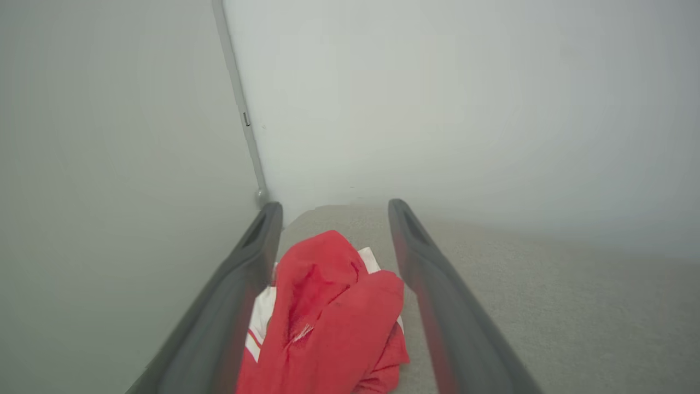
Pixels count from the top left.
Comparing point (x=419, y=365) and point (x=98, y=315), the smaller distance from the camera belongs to point (x=419, y=365).
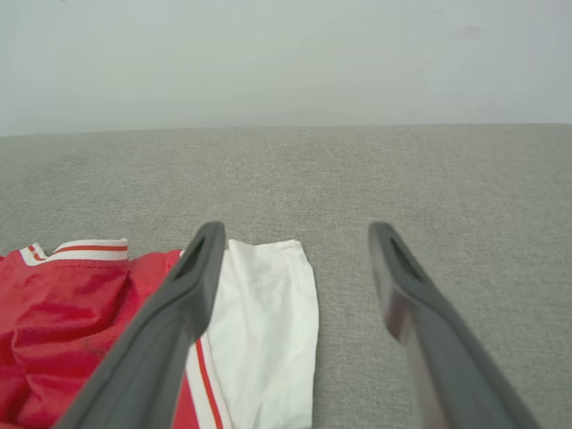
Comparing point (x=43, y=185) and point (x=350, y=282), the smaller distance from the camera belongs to point (x=350, y=282).
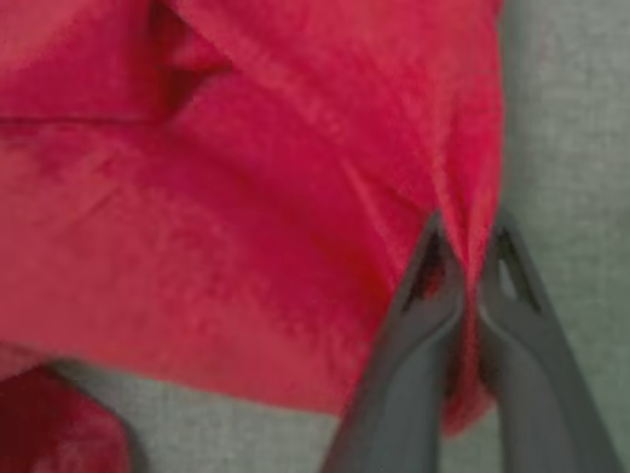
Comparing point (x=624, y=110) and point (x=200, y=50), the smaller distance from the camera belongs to point (x=624, y=110).
